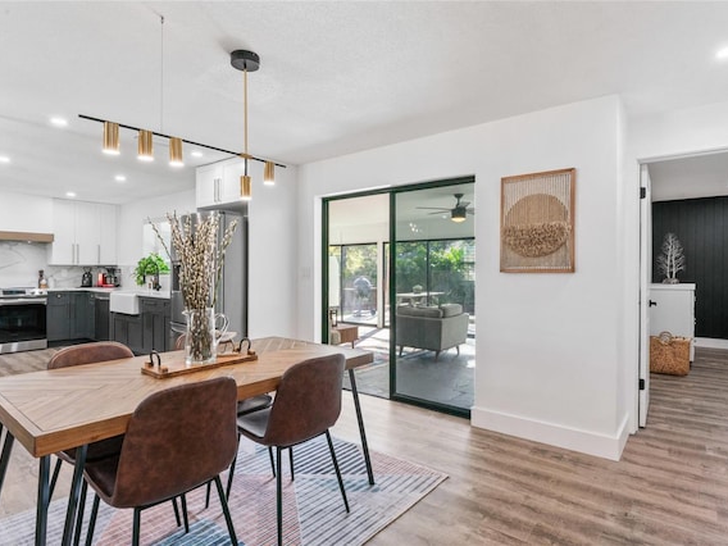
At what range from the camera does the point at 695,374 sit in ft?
16.6

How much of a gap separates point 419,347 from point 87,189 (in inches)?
214

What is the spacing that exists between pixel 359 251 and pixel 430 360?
1.96m

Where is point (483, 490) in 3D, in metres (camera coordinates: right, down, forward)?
(0.69, 1.24, 2.44)

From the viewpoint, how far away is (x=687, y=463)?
9.07 ft

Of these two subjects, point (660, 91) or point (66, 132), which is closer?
point (660, 91)

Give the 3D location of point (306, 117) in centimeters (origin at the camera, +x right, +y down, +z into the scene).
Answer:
(-44, -121, 336)

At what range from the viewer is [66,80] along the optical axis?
2728mm

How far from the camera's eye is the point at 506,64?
2.47m

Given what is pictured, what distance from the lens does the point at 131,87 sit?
9.27 feet

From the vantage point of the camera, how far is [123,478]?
148cm

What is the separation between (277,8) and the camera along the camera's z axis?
6.41 feet

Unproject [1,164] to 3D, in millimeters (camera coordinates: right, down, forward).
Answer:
(-4077, -1221, 4975)

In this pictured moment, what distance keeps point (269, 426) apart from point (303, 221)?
316 cm

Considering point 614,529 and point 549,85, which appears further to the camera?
point 549,85

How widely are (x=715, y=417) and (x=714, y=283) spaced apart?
12.9 ft

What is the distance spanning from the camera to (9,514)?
7.39 feet

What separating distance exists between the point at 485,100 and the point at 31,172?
17.8 feet

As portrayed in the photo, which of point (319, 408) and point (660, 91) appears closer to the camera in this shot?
point (319, 408)

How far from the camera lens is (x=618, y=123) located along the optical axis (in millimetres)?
2862

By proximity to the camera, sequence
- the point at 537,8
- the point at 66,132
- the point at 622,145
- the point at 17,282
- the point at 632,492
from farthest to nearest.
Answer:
1. the point at 17,282
2. the point at 66,132
3. the point at 622,145
4. the point at 632,492
5. the point at 537,8

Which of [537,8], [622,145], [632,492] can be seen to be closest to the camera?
[537,8]

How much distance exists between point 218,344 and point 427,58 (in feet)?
6.61
